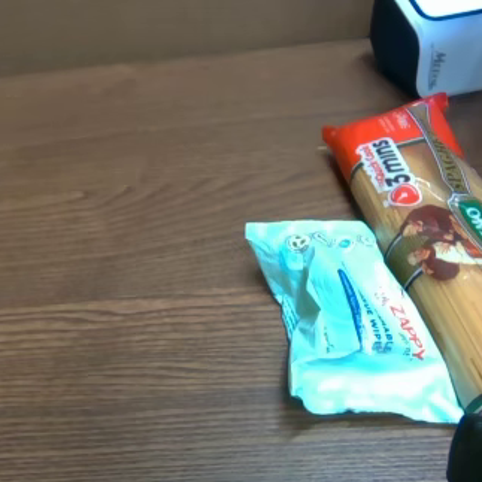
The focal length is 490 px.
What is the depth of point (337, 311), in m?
0.248
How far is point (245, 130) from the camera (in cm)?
43.7
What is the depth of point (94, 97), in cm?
51.7
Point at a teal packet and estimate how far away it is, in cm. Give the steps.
Position in the image: (367, 364)
Opposite edges: (289, 340), (414, 305)
Size in the image = √((414 − 289)² + (340 − 305)²) = 130 px
Real size ≈ 6.7 cm
Distance = focal length × real size ÷ size in the image = 490 × 6.7 ÷ 130 = 25.3 cm
